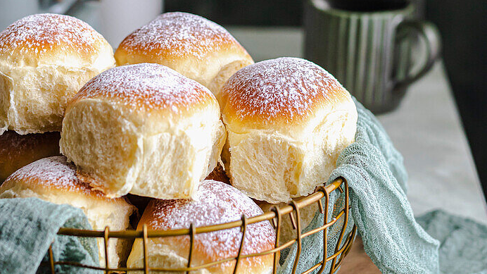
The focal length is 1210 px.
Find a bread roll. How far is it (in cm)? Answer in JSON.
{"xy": [143, 132], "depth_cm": 67.9}
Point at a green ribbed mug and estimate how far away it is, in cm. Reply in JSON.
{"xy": [369, 42], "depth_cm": 97.6}
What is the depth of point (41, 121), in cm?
73.3
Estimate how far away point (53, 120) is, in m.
0.735
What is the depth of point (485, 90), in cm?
124.6
